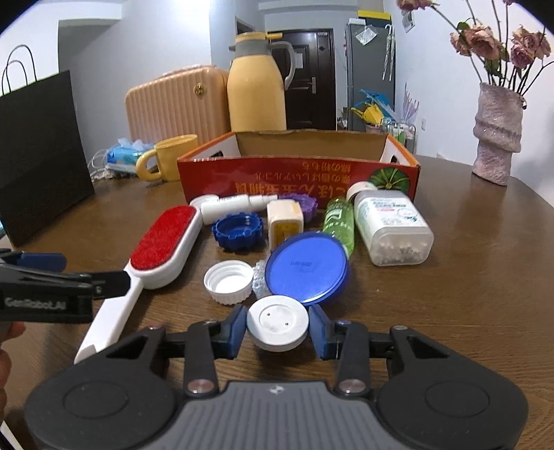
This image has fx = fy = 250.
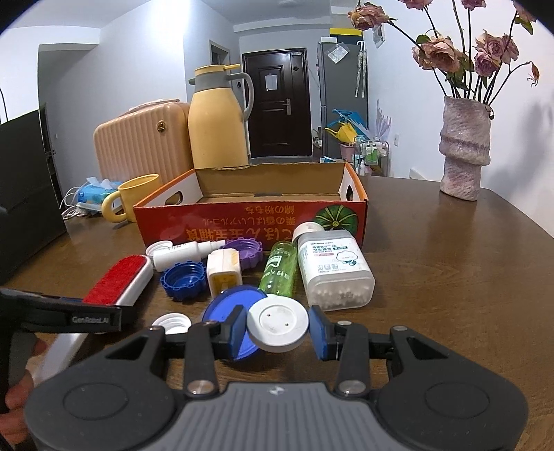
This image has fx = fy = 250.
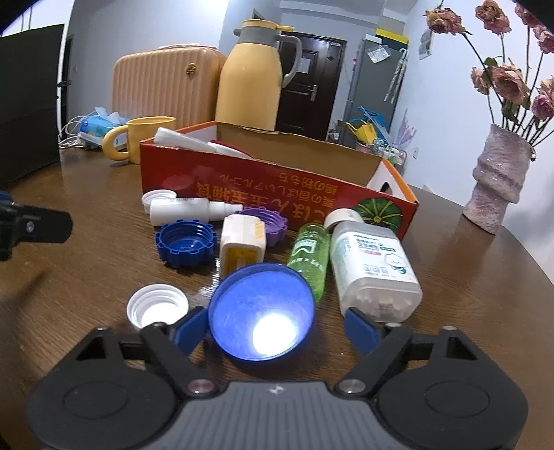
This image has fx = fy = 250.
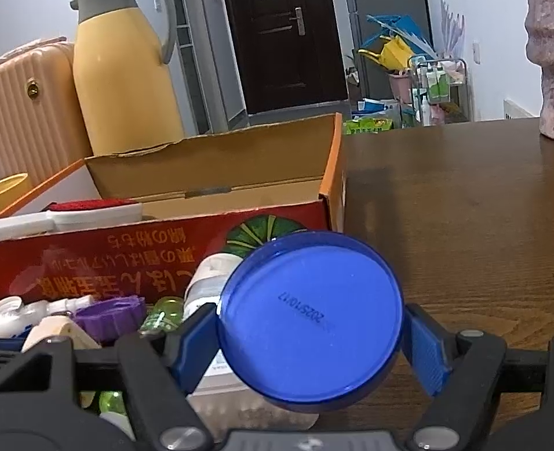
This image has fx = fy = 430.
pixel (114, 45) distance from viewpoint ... 51 cm.
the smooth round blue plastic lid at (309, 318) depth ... 13 cm.
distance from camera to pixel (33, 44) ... 59 cm.
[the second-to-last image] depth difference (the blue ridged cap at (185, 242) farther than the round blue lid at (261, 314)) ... 9 cm.
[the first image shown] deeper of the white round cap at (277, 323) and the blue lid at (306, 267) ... The blue lid.
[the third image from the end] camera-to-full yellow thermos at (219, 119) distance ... 52 cm.
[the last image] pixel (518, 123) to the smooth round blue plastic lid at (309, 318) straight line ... 55 cm.
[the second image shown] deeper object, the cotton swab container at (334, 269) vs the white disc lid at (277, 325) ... The cotton swab container.
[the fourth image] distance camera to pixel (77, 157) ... 58 cm.
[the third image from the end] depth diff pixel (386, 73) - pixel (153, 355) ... 155 cm.
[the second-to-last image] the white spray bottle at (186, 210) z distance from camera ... 24 cm.
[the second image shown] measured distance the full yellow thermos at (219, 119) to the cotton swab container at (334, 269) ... 47 cm.
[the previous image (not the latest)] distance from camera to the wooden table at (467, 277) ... 27 cm.
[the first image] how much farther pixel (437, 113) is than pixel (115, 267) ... 97 cm.
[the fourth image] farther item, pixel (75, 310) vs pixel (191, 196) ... Pixel (191, 196).
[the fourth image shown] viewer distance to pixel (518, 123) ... 53 cm.
